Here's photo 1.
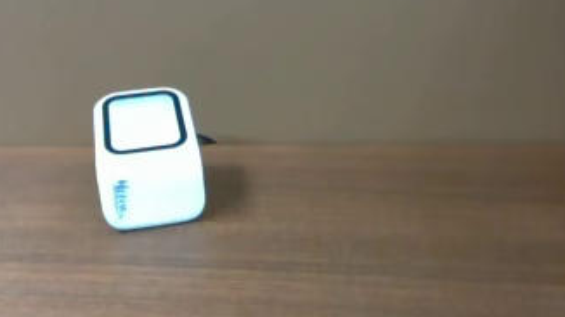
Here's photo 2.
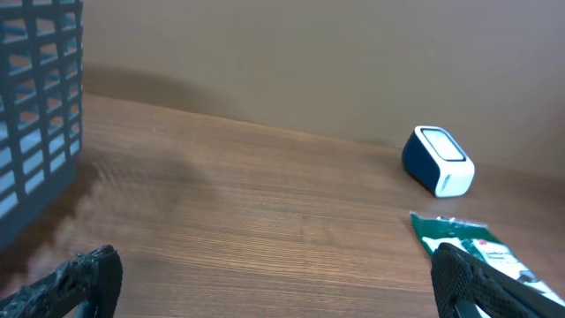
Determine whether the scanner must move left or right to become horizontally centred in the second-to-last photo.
Right
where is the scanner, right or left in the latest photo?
Right
